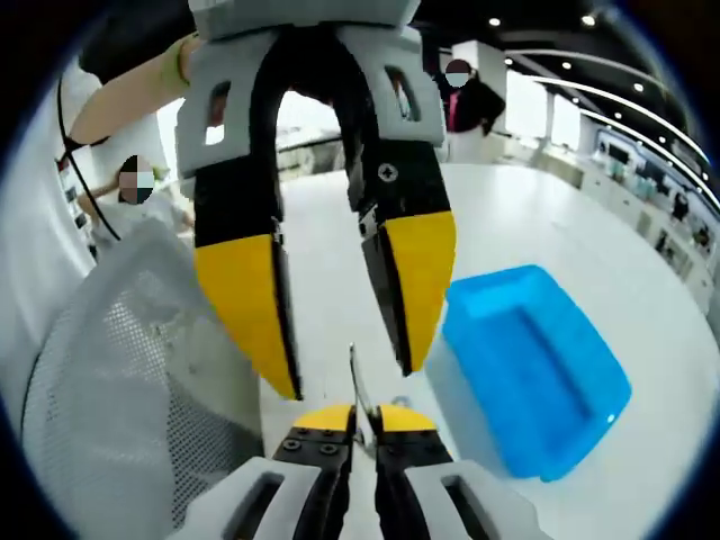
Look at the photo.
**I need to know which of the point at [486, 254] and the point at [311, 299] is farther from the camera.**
point at [486, 254]

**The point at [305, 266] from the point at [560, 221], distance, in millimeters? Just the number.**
561

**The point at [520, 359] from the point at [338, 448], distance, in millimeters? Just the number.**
194

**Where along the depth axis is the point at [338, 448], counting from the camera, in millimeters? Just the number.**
62

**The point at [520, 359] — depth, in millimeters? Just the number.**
179

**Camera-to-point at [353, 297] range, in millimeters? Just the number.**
257

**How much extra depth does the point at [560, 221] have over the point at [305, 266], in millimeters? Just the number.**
93

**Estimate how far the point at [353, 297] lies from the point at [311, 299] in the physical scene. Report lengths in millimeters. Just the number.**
47

